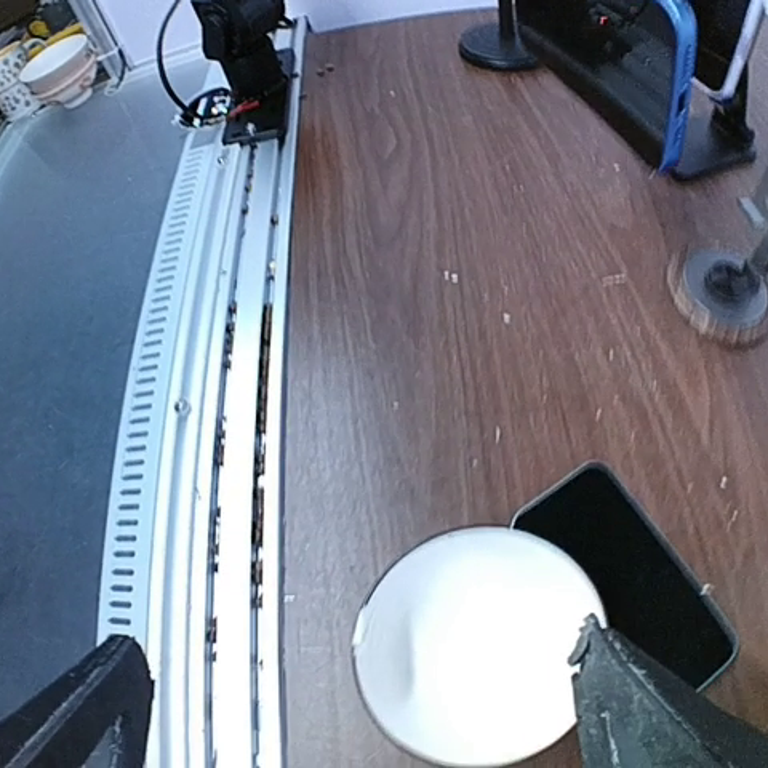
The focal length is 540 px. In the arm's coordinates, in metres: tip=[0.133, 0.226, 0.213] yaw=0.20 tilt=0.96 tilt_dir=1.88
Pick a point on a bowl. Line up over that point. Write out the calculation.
Bowl: at (474, 640)
Going straight down, the gripper lands at: (415, 670)
Gap right in the image ≈ 0.027 m
Gap up in the image ≈ 0.012 m
Image right, in the arm's axes = (cos(yaw), sin(yaw)) = (cos(0.20), sin(0.20)) = (0.980, 0.199)
Image up, in the arm's axes = (-sin(yaw), cos(yaw)) = (-0.199, 0.980)
Move = gap right × image right + gap up × image up = 0.027 × (0.980, 0.199) + 0.012 × (-0.199, 0.980) = (0.024, 0.017) m
Target = tip + move = (0.133, 0.226) + (0.024, 0.017) = (0.157, 0.243) m
Length of the move = √(0.024² + 0.017²) = 0.029 m
Lined up to begin with (within 0.02 m)? 0.029 ≥ 0.02, so no
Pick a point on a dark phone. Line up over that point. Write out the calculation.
Dark phone: at (634, 568)
Going straight down, the gripper lands at: (415, 670)
Gap right in the image ≈ 0.122 m
Gap up in the image ≈ 0.043 m
Image right, in the arm's axes = (cos(yaw), sin(yaw)) = (cos(0.20), sin(0.20)) = (0.980, 0.199)
Image up, in the arm's axes = (-sin(yaw), cos(yaw)) = (-0.199, 0.980)
Move = gap right × image right + gap up × image up = 0.122 × (0.980, 0.199) + 0.043 × (-0.199, 0.980) = (0.111, 0.066) m
Target = tip + move = (0.133, 0.226) + (0.111, 0.066) = (0.244, 0.292) m
Length of the move = √(0.111² + 0.066²) = 0.129 m
Lined up to begin with (within 0.02 m)? 0.129 ≥ 0.02, so no
